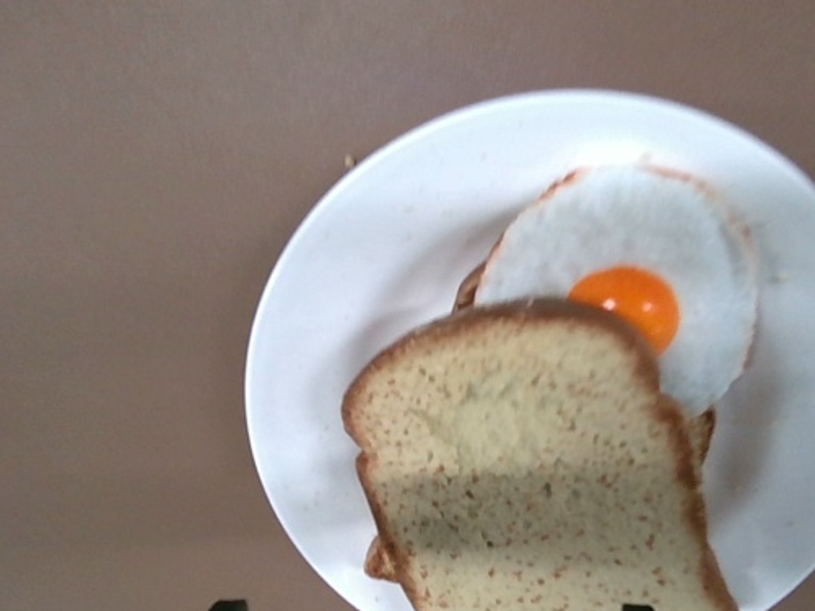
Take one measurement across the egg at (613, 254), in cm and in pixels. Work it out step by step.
Actual size: about 8.4 cm
Opposite edges: (524, 208), (754, 328)
Size in the image = sqrt((754 - 524)^2 + (328 - 208)^2) = 259 px
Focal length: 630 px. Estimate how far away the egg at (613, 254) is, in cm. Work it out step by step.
Depth = focal length * actual size / size in the image = 630 * 8.4 / 259 = 20.4 cm
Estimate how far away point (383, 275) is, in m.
0.212
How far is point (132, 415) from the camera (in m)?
0.267
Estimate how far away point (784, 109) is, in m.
0.209
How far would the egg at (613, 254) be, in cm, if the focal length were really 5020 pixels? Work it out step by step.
Depth = focal length * actual size / size in the image = 5020 * 8.4 / 259 = 162.8 cm
